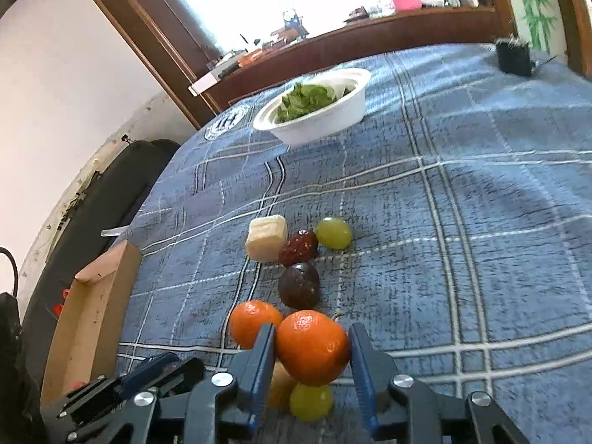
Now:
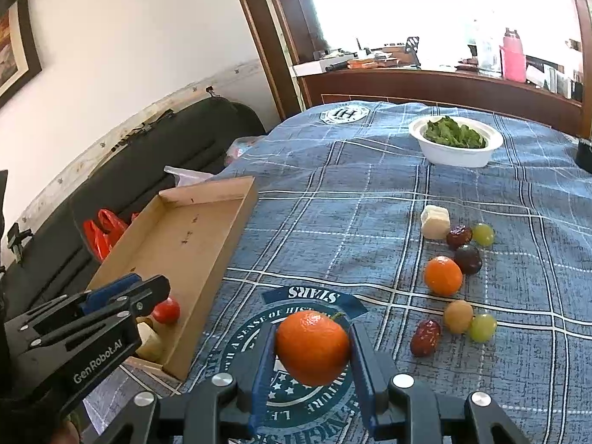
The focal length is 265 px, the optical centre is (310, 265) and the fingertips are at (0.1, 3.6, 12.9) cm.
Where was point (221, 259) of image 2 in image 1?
[105, 341]
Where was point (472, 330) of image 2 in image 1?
[291, 407]
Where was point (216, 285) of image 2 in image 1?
[111, 363]
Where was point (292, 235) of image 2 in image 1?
[155, 296]
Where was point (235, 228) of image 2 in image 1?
[112, 304]
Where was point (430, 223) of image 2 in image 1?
[251, 246]
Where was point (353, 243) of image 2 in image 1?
[195, 293]
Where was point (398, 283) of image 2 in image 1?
[225, 340]
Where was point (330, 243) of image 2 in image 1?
[178, 299]
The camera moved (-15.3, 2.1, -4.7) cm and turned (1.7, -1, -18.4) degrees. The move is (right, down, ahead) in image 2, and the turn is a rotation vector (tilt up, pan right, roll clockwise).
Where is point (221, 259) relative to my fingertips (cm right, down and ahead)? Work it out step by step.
Same point in image 1: (105, 341)
Lens distortion: too large to triangulate
Depth by eye: about 27.9 cm
Right of the camera: about -9.8 cm
Down from the camera: about -0.6 cm
From the fingertips = (right, down, depth) - fingertips = (-9.8, -0.6, 27.9) - (0.1, 3.6, 12.9) = (-9.9, -4.2, 15.0) cm
Between the fingers? no
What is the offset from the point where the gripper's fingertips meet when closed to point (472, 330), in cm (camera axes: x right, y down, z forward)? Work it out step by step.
Same point in image 1: (291, 407)
Lens distortion: too large to triangulate
Depth by eye: about 16.8 cm
Right of the camera: about 12.2 cm
Down from the camera: about 4.9 cm
From the fingertips = (right, down, depth) - fingertips = (12.2, 4.9, 16.8) - (0.1, 3.6, 12.9) = (12.1, 1.3, 3.9) cm
Between the fingers? no
